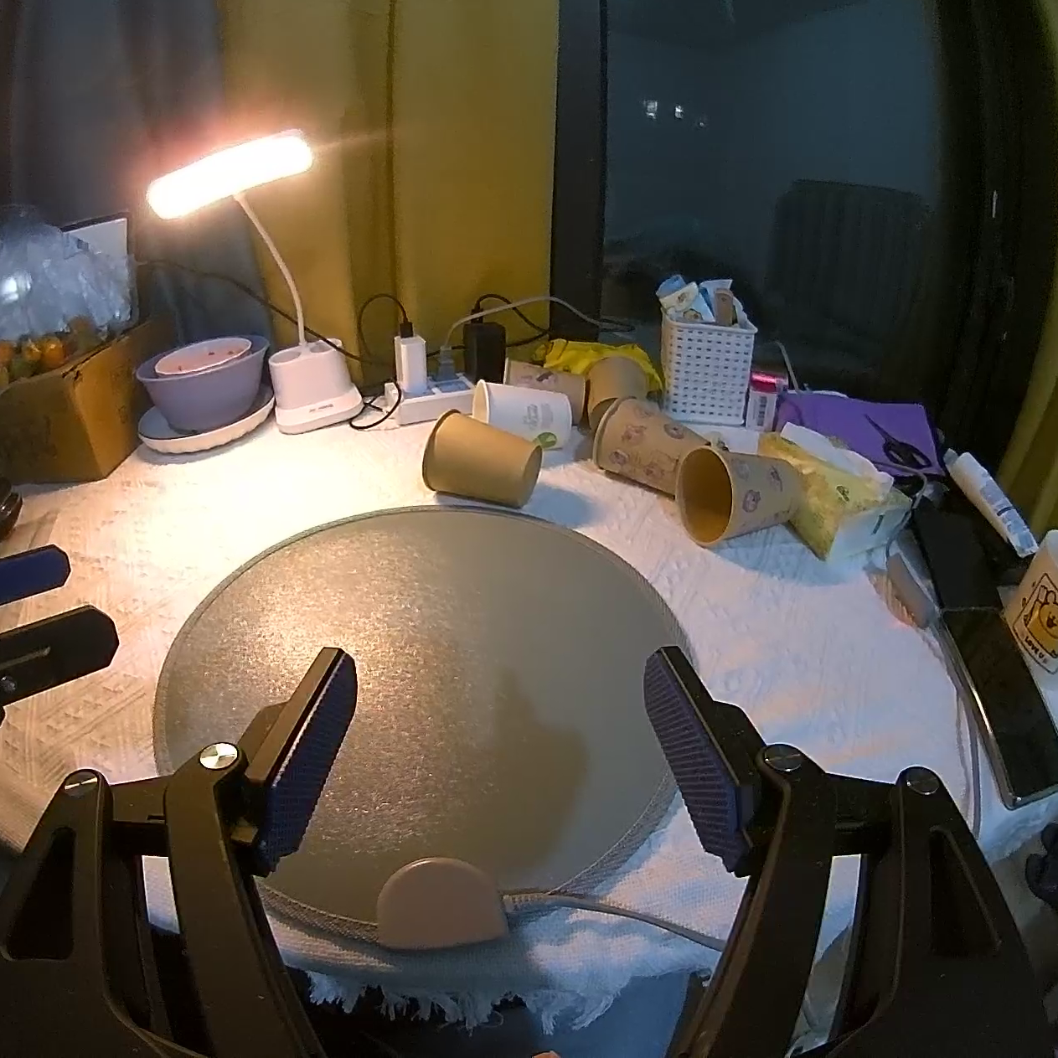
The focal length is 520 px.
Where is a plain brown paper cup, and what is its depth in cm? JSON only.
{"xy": [472, 458], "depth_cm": 39.8}
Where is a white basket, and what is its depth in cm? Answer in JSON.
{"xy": [709, 360], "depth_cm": 51.5}
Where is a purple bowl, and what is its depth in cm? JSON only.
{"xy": [211, 398], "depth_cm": 49.2}
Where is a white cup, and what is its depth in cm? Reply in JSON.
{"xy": [532, 413], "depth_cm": 46.1}
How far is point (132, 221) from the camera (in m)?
0.478
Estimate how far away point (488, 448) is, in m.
0.397
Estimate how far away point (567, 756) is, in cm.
23.2
